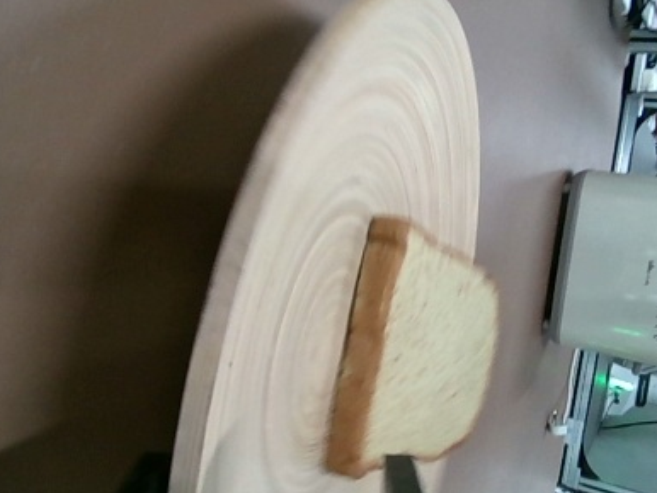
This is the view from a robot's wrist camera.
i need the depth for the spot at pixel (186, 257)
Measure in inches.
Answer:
8.4 in.
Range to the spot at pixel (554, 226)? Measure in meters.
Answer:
0.876 m.
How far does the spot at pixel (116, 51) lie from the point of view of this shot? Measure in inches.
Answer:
6.9 in.
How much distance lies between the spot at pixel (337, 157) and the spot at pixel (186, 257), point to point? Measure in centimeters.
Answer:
5.9 cm.
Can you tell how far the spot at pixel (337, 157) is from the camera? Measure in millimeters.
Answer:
216 mm.
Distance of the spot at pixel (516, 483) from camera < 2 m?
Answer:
Yes.
